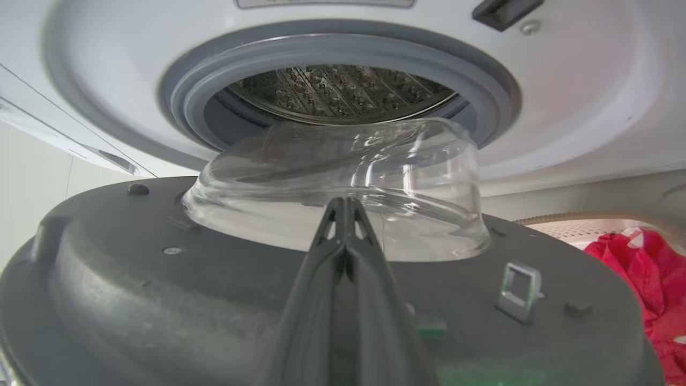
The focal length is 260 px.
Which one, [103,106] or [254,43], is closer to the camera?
[254,43]

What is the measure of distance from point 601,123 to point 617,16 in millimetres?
139

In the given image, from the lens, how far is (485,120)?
0.801ft

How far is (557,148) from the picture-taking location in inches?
10.74

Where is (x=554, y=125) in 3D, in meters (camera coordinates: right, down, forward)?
(0.195, -0.060, 0.236)

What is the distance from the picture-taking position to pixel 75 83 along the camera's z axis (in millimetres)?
174

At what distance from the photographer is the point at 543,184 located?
1.366 ft

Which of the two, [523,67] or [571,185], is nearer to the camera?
[523,67]

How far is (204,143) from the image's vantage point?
302 mm

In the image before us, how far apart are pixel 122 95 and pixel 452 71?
0.802ft

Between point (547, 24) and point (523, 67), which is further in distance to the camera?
point (523, 67)

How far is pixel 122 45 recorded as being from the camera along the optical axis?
148 mm

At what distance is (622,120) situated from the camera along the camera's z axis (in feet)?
0.66

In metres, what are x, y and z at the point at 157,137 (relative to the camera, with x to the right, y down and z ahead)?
(-0.197, -0.058, 0.284)

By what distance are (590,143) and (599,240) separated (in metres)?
0.26

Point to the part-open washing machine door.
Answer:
(160, 279)

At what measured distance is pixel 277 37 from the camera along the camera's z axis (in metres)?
0.15

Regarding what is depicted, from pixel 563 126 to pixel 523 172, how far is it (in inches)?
4.98
